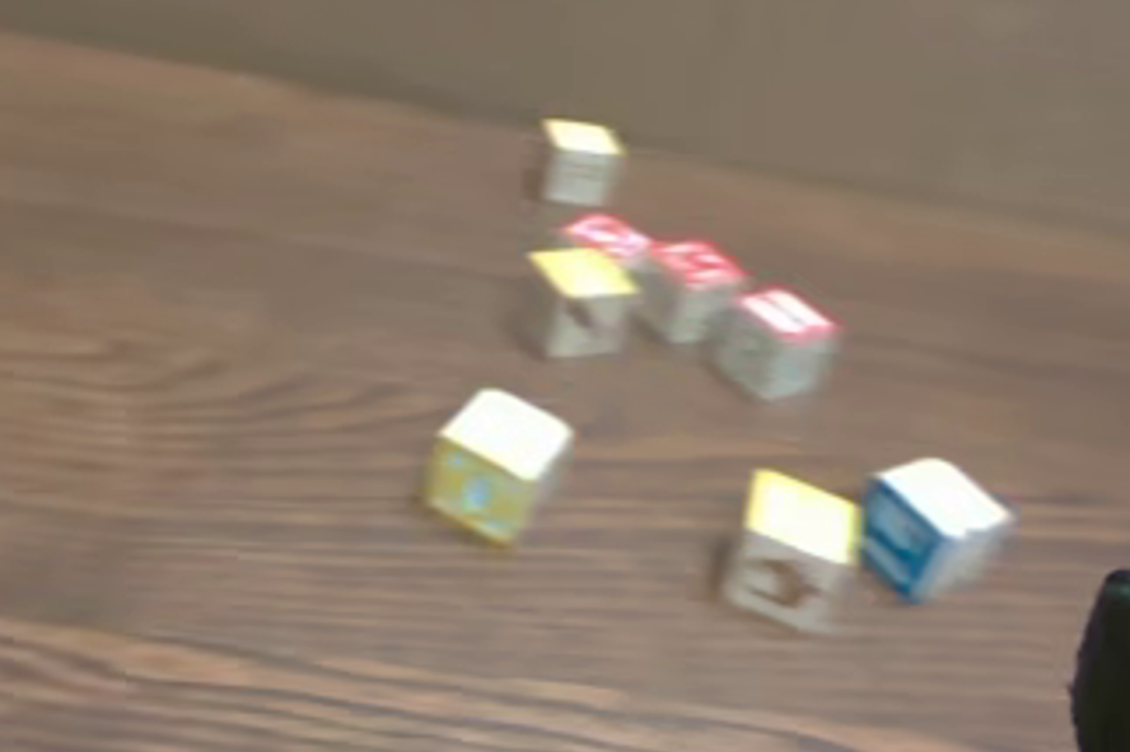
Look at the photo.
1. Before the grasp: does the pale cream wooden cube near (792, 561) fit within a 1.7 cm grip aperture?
no
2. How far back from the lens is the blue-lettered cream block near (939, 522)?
Seen from the camera, the blue-lettered cream block near (939, 522) lies at a depth of 34.9 cm.
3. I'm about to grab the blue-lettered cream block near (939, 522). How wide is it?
The blue-lettered cream block near (939, 522) measures 4.5 cm across.
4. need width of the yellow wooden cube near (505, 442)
The yellow wooden cube near (505, 442) has a width of 3.4 cm.
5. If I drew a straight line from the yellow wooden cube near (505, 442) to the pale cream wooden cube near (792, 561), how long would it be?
As the crow flies, the yellow wooden cube near (505, 442) to the pale cream wooden cube near (792, 561) is 9.0 cm.
